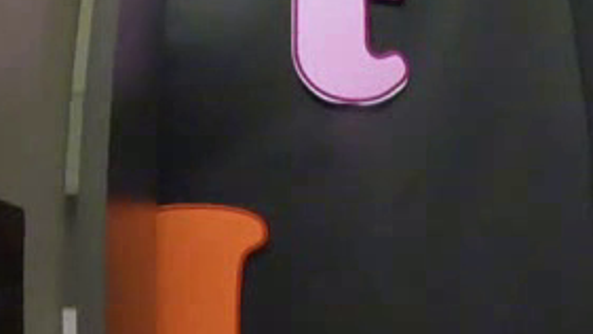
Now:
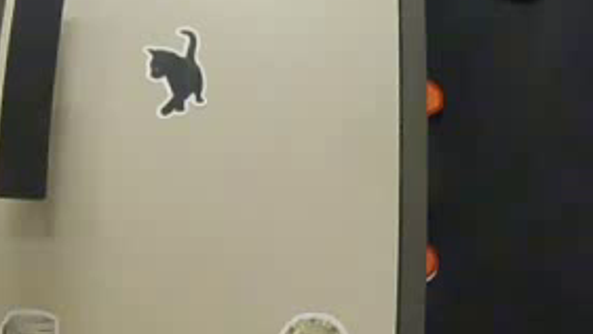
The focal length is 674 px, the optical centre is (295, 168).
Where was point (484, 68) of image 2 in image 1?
[314, 192]
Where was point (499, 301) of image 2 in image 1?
out of view
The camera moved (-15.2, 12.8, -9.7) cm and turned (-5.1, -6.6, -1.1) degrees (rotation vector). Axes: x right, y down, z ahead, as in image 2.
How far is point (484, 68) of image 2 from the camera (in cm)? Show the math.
Same point in image 1: (314, 192)
Lens distortion: too large to triangulate
Depth ≈ 94.9 cm
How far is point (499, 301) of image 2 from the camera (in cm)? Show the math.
Same point in image 1: out of view, so can't triangulate
Depth ≈ 91.0 cm
